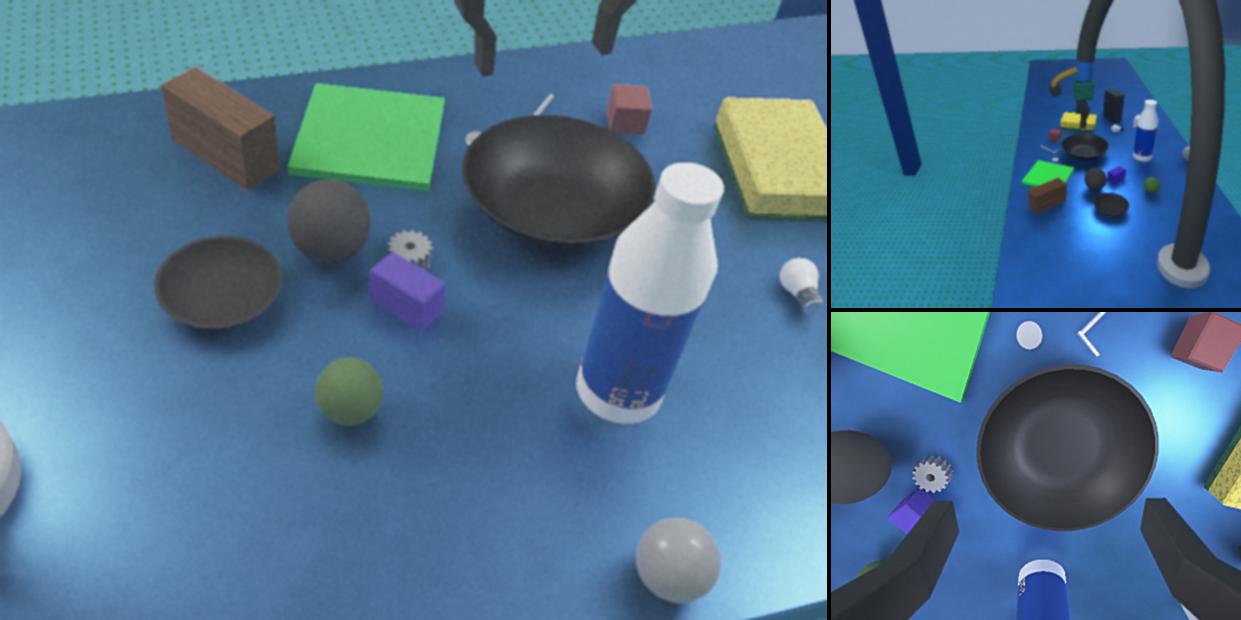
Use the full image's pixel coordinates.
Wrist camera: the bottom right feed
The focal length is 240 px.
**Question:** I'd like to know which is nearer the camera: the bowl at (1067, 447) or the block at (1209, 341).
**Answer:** I'd say the block.

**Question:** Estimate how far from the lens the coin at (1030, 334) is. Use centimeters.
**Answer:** Around 17.2 centimeters.

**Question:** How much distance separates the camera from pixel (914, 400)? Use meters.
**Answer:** Roughly 0.198 meters.

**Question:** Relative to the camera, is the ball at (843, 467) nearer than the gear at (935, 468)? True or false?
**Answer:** True.

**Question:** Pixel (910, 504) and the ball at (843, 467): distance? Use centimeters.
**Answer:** I'd say 6.0 centimeters.

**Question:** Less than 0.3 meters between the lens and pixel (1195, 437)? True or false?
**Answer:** True.

